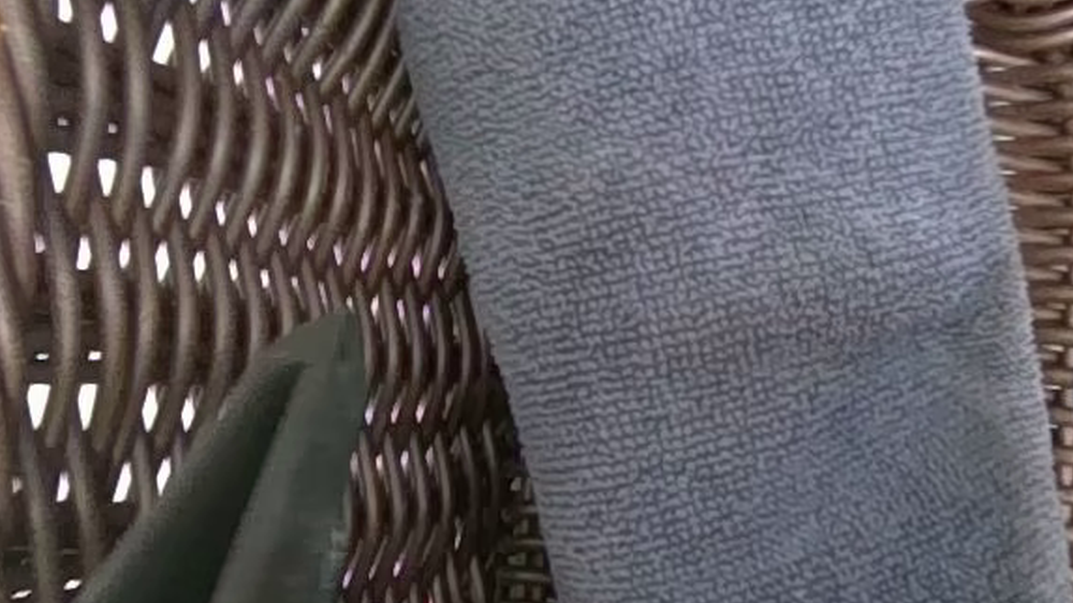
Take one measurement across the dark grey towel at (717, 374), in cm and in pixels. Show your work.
Actual size: about 6.4 cm
Endpoints: (515, 421), (1029, 302)
Size in pixels = sqrt((1029 - 515)^2 + (421 - 302)^2) = 528 px
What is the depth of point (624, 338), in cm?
13.6
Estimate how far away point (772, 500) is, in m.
0.138
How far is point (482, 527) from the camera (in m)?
0.192
